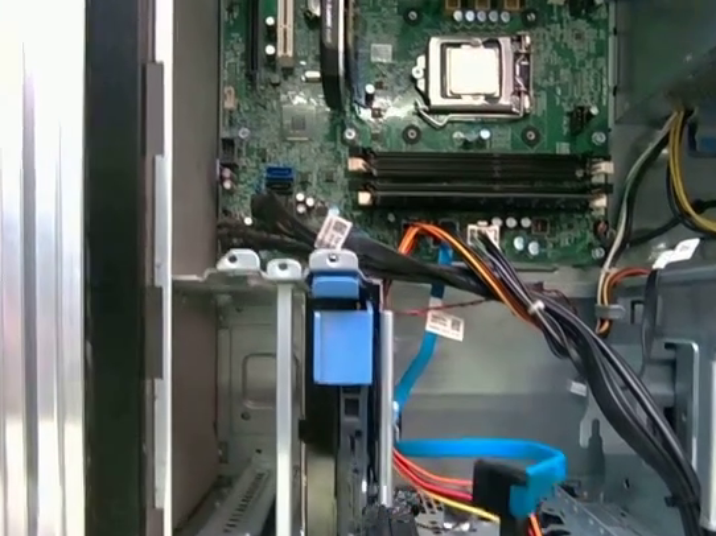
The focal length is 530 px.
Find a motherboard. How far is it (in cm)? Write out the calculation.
Pixel: (390, 115)
Opposite edges: (223, 133), (608, 133)
Size in the image = 608 − 223 = 385 px
True size ≈ 24.0 cm
Depth = focal length × true size / size in the image = 530 × 24.0 / 385 = 33.0 cm
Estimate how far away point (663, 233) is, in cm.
33.4
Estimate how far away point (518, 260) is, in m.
0.329
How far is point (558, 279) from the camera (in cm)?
33.7
